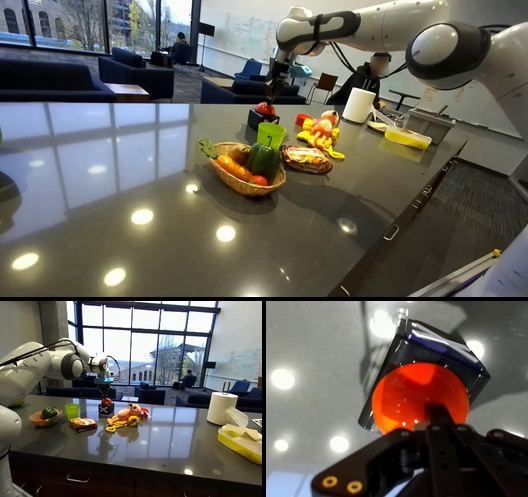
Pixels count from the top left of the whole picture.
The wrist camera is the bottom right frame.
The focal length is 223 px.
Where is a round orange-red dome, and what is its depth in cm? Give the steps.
Position in the image: (408, 391)
Edges: (371, 402), (466, 388)
Apparent size = √((466 - 371)² + (402 - 388)²) = 96 px
Real size ≈ 8.1 cm
Distance = focal length × real size / apparent size = 223 × 8.1 / 96 = 18.8 cm
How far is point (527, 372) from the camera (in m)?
0.28
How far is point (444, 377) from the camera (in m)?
0.18
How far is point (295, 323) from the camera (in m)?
0.27
